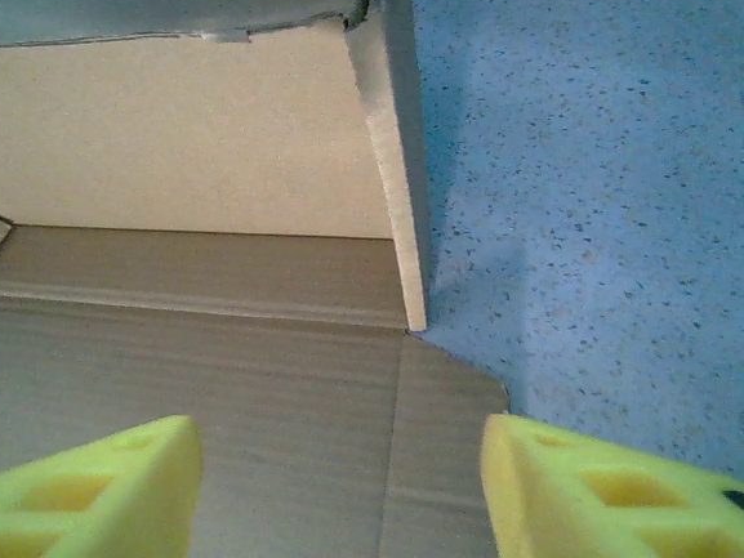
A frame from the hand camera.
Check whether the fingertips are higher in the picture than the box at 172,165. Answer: no
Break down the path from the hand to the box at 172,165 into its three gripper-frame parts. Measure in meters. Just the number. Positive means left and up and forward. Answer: [0.078, 0.005, 0.161]
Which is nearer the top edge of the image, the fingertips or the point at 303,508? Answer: the fingertips
